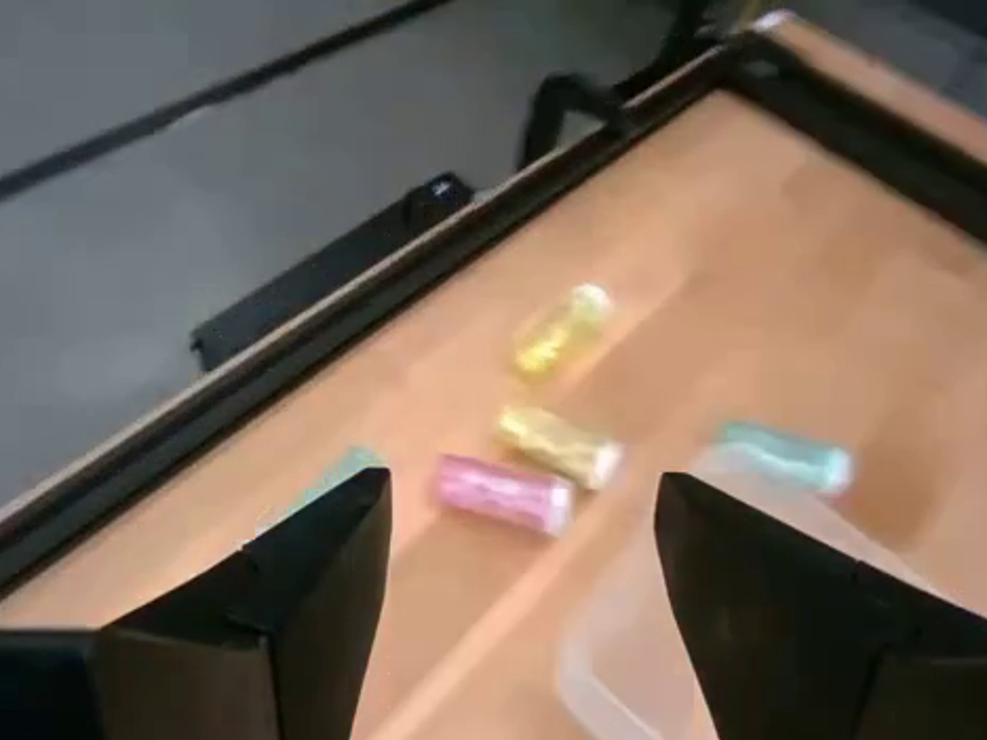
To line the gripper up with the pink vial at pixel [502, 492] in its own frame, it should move 0.8 cm to the right and 10.0 cm down.
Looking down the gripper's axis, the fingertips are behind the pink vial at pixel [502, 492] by 18.7 cm.
